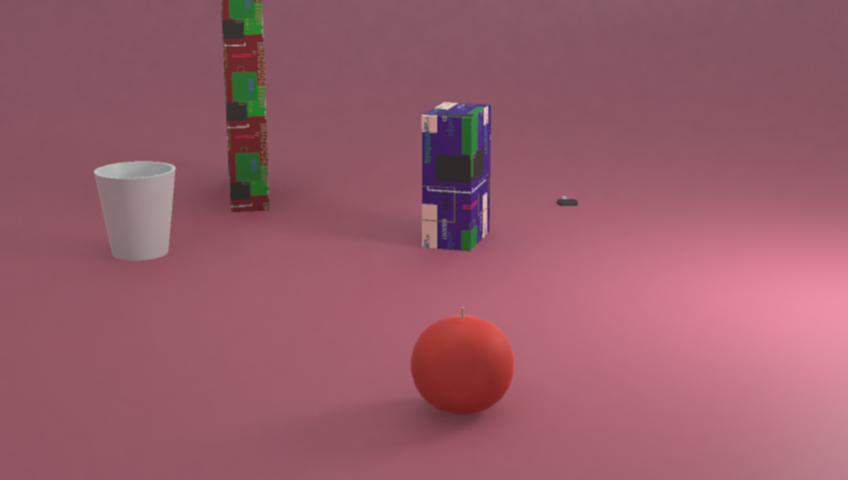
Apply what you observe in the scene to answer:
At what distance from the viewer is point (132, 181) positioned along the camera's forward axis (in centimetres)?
141.7

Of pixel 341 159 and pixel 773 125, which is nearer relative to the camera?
pixel 341 159

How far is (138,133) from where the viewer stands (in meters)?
2.208

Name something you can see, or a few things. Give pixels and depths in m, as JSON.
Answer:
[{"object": "cup", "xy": [137, 207], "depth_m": 1.430}]

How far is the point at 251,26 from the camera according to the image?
1611 millimetres

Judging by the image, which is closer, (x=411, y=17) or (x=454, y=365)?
(x=454, y=365)

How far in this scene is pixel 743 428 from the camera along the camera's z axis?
100.0 centimetres

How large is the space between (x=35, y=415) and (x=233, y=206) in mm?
670

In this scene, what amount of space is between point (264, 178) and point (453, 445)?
770mm

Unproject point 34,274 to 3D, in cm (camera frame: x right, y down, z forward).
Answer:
(-43.0, 3.8, 140.3)

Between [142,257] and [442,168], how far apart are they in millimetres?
359

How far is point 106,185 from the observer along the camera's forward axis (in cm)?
142.6

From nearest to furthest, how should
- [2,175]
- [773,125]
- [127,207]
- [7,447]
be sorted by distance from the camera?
[7,447], [127,207], [2,175], [773,125]

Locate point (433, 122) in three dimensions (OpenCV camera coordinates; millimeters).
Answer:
(11, -135, 1459)

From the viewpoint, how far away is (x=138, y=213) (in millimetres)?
1433

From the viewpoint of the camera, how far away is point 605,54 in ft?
10.613

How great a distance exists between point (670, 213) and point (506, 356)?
2.338 ft

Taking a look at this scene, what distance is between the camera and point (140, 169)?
1501mm
